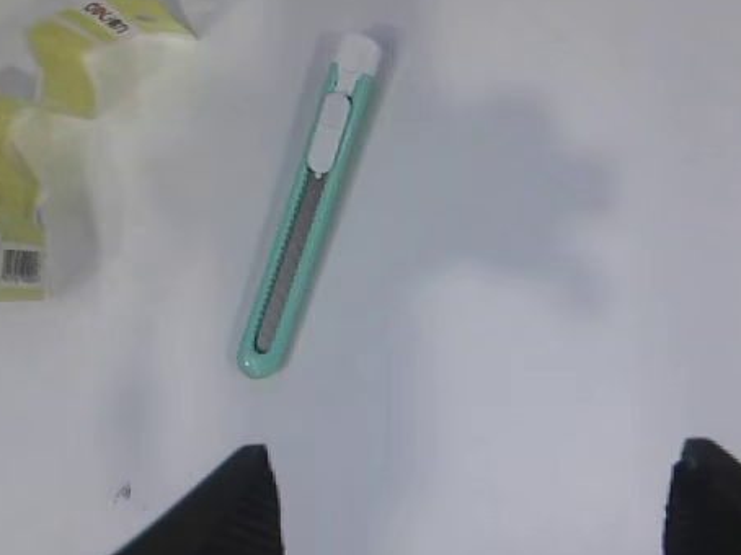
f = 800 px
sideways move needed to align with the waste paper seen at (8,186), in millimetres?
Left: 154 millimetres

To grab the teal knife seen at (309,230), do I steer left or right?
Left

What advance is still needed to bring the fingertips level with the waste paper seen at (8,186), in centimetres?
17.2 centimetres

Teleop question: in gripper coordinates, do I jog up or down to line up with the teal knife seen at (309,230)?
Down

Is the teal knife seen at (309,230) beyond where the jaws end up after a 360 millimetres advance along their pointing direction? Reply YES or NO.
NO

